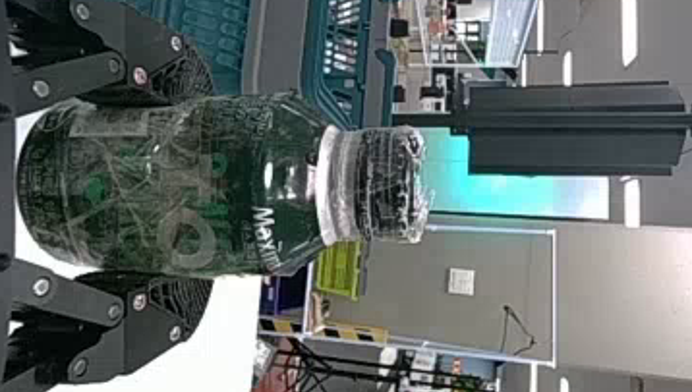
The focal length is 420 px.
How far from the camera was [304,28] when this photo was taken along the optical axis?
1.000 ft

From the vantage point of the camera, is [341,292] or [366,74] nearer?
[366,74]

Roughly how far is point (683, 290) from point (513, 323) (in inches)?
30.61

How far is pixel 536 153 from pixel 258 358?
1.723 meters

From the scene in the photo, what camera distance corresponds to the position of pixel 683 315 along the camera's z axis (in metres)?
1.848

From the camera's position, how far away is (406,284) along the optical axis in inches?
86.67

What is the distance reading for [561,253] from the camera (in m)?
2.013

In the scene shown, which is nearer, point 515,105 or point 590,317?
point 515,105

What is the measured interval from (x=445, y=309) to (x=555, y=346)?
0.542m

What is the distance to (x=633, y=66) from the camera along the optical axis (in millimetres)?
3747

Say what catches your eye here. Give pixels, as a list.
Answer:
- small white word (263, 232)

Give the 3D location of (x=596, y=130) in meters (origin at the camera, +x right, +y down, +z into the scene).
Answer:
(0.858, -0.225, 1.386)

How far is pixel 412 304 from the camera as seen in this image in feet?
7.154

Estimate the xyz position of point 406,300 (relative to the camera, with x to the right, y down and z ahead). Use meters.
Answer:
(0.319, 0.544, 2.191)

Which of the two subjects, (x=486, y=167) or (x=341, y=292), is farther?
(x=341, y=292)

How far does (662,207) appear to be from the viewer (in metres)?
3.017

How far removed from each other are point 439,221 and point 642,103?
109.5cm

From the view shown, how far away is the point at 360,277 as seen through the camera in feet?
6.872
